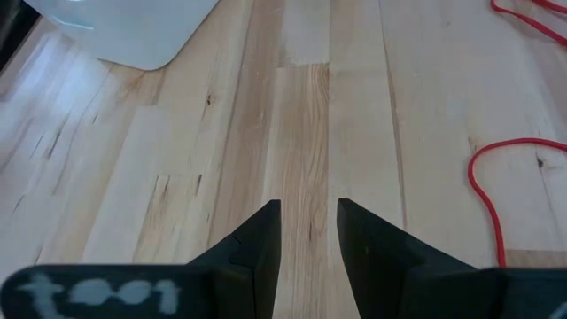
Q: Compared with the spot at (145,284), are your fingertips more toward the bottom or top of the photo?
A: top
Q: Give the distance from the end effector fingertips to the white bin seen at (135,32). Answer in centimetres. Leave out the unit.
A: 23.8
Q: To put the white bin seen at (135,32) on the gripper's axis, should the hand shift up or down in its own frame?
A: up
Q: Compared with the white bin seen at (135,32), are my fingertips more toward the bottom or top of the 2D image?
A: bottom
